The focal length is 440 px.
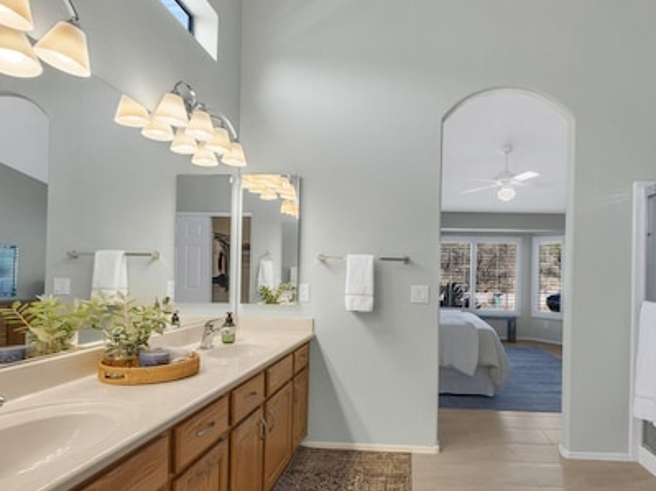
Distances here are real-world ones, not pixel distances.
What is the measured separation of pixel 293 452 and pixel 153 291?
48.4 inches

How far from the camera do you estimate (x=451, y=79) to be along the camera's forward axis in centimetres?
283

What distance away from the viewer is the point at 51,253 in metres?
1.68

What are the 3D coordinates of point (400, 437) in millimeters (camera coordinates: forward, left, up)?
(2696, -477, -1252)

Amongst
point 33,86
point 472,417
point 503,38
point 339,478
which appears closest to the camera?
point 33,86

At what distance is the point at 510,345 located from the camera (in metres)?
7.22

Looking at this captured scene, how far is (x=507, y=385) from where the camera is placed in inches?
173

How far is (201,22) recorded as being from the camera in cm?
290

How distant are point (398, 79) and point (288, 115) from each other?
0.76m

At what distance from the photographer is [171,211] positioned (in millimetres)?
2559

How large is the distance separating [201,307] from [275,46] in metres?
1.78

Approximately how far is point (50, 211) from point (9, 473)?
33.8 inches

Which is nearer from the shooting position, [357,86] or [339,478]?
[339,478]

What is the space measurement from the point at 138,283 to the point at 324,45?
1.92 meters

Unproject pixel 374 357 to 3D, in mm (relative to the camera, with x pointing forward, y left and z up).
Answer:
(2778, -314, -734)

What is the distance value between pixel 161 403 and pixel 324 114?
2157mm

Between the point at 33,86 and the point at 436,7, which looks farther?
the point at 436,7

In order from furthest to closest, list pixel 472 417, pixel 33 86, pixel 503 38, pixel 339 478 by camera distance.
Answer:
1. pixel 472 417
2. pixel 503 38
3. pixel 339 478
4. pixel 33 86

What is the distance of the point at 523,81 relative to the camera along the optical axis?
274 cm

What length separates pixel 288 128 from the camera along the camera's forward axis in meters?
3.04

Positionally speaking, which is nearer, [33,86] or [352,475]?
[33,86]

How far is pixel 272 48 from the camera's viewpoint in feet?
10.2

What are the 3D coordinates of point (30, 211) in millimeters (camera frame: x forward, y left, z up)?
(1604, 938, 100)
